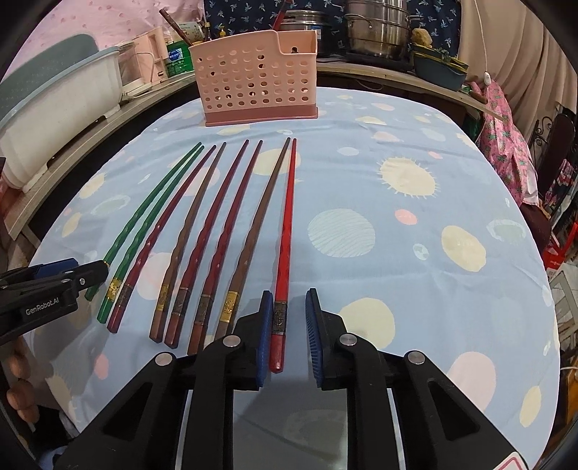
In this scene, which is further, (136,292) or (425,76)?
(425,76)

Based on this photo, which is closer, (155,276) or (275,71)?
(155,276)

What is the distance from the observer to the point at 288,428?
84mm

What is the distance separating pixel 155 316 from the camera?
0.404 ft

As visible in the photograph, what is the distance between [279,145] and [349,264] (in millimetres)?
172

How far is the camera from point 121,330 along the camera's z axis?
0.387 feet

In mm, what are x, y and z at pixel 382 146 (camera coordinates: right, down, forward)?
(111, -115, 235)

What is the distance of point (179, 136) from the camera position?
305 millimetres

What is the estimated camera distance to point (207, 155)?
246 millimetres

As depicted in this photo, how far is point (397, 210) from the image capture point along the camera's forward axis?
171 mm

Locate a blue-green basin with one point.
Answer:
(438, 71)

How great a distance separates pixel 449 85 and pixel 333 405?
0.98m

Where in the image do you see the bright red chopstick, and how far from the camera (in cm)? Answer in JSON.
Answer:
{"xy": [287, 231], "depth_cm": 16.2}

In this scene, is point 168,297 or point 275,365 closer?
point 275,365

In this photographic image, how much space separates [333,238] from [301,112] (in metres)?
0.24

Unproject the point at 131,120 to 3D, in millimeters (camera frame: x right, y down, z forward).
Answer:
(-372, -287, 365)

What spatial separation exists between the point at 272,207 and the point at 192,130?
25.7 centimetres

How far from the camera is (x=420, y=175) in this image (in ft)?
0.66

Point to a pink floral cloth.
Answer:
(506,126)

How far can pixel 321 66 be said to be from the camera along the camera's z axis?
1.823 ft
